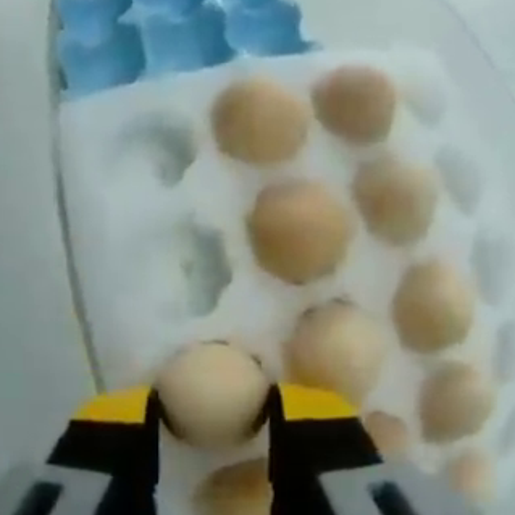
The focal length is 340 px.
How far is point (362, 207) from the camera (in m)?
0.136
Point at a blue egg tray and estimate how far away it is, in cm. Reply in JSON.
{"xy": [175, 0], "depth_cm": 18.2}
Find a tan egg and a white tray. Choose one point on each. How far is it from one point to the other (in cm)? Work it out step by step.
Tan egg: at (297, 225), depth ≈ 12.3 cm
White tray: at (154, 197), depth ≈ 13.8 cm
Gap in the image plane ≈ 5.7 cm
Depth gap = 13.8 - 12.3 = 1.5 cm
Distance = √(gap in the image plane² + depth gap²) = √(5.7² + 1.5²) = 5.9 cm
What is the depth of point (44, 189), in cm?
17.0
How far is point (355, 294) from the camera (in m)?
0.127
